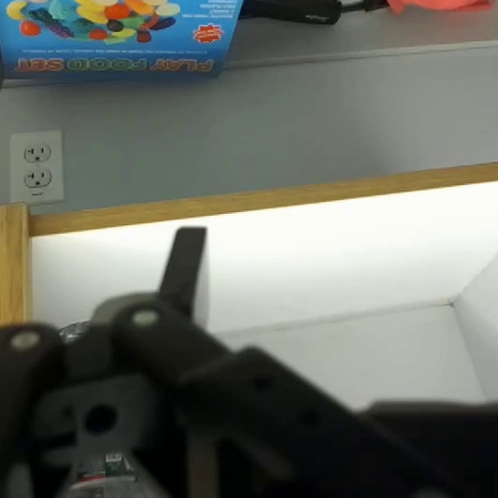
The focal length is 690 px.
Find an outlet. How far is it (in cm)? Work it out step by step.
Pixel: (36, 149)
Edges: (10, 168), (62, 167)
Size in pixels = sqrt((62 - 10)^2 + (168 - 167)^2) = 52 px
Actual size: about 6.6 cm
Distance = focal length * actual size / size in pixels = 690 * 6.6 / 52 = 87.6 cm
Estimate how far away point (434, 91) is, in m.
1.021
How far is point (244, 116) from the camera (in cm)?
97.1
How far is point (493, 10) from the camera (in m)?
1.105
